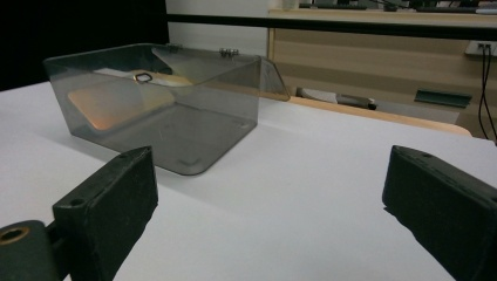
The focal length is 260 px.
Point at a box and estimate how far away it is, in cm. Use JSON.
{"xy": [158, 110], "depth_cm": 23.9}
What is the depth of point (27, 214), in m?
0.217
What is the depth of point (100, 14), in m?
1.068
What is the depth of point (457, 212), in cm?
6.6
